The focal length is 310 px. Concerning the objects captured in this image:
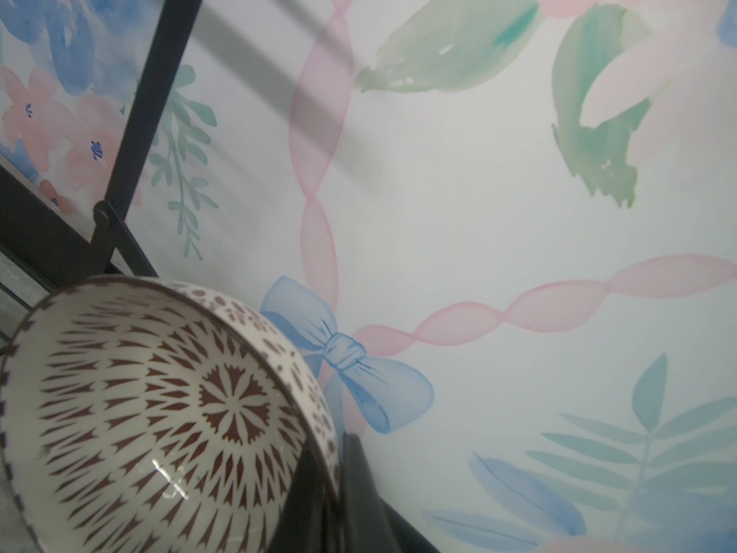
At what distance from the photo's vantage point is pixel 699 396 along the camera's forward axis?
0.198 m

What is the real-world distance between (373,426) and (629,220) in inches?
8.11

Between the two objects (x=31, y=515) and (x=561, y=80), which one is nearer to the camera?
(x=31, y=515)

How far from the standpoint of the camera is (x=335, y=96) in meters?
0.186

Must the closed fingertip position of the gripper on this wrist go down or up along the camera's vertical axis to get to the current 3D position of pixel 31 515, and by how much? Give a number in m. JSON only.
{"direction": "down", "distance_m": 0.024}

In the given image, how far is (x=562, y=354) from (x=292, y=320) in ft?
0.599

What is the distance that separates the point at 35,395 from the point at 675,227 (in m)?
0.287

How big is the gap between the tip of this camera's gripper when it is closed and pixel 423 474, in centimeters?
19.2

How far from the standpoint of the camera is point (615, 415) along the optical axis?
21.1 centimetres

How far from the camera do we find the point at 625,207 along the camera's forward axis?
0.178 meters

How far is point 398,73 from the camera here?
177 millimetres

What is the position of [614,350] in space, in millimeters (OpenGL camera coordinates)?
(143, -41, -199)

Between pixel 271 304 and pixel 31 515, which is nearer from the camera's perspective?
pixel 31 515

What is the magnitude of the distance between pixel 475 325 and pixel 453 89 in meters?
0.132

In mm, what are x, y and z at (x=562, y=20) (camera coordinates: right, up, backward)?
(91, 114, -160)

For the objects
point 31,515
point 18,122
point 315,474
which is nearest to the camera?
point 315,474

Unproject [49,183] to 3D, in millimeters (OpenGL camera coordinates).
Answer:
(-273, 74, -234)

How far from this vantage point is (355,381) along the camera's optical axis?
9.51 inches

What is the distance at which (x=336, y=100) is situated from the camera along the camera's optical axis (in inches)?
7.35

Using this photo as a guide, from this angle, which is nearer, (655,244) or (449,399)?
(655,244)

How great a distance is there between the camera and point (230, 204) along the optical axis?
0.220m

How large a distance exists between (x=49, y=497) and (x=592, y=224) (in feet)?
0.870

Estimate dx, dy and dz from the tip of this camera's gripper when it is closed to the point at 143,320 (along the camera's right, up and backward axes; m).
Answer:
(-0.069, 0.036, -0.007)

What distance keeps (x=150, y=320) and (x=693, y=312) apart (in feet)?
0.864

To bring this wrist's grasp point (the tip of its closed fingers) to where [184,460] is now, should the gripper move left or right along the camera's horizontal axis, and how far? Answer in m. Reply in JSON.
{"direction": "left", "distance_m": 0.066}

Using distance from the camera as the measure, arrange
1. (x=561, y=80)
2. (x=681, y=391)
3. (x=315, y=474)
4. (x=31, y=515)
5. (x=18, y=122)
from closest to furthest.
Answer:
(x=315, y=474) → (x=31, y=515) → (x=561, y=80) → (x=681, y=391) → (x=18, y=122)

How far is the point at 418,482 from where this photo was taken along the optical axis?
0.256 meters
